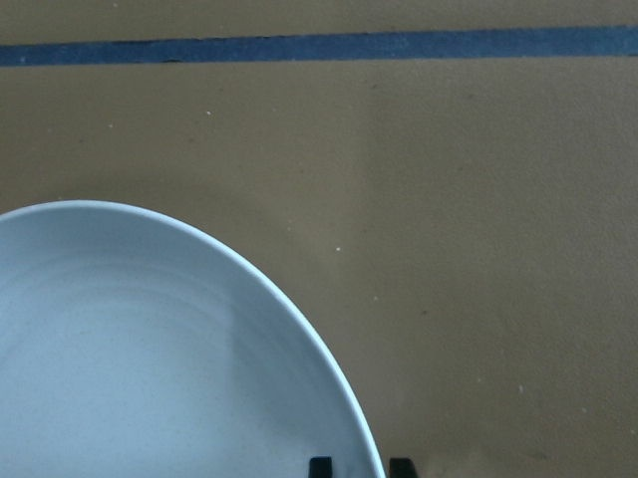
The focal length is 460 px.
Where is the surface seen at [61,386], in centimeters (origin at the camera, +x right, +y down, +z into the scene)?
(-10.3, 6.0, 18.4)

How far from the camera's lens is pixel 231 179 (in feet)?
0.593

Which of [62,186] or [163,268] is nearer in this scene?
[163,268]

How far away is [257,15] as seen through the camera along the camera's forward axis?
0.181m

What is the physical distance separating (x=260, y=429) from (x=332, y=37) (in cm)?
14.7

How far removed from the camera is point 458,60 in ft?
0.535

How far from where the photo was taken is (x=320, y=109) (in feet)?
0.570

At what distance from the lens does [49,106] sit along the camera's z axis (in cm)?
20.2

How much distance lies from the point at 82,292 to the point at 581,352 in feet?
0.592

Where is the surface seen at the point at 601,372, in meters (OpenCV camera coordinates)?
(0.091, 0.044, 0.148)

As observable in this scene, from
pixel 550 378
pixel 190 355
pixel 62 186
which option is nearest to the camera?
pixel 550 378

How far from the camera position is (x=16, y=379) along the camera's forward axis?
0.186m

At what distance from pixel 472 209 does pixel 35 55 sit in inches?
7.82

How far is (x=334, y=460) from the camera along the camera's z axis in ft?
0.497

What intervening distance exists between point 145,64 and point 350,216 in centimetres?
10.8

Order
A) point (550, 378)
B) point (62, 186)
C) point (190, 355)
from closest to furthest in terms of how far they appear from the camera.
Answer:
1. point (550, 378)
2. point (190, 355)
3. point (62, 186)

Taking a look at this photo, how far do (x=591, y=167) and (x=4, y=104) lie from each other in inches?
9.52

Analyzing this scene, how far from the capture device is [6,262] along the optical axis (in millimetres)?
175

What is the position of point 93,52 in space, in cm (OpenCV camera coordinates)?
(-9.8, -8.0, 19.8)

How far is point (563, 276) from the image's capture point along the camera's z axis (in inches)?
6.00

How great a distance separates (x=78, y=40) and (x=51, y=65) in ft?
0.055

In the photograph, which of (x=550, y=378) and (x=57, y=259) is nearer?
(x=550, y=378)
